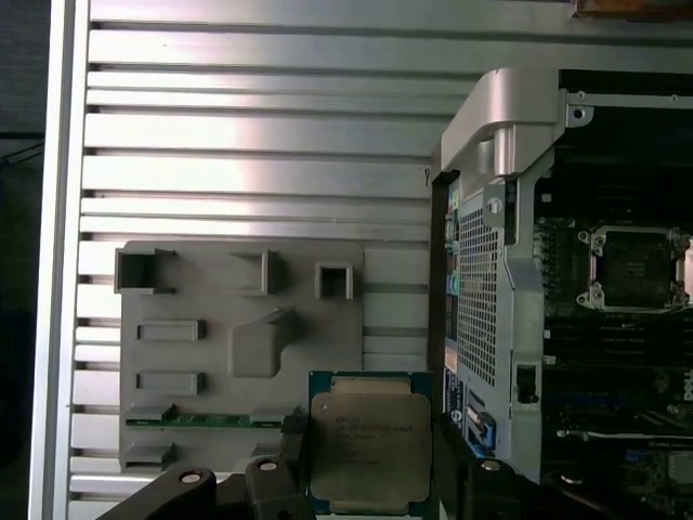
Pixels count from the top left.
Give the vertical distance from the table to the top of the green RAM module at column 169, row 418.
The top of the green RAM module at column 169, row 418 is 3.0 centimetres above the table.
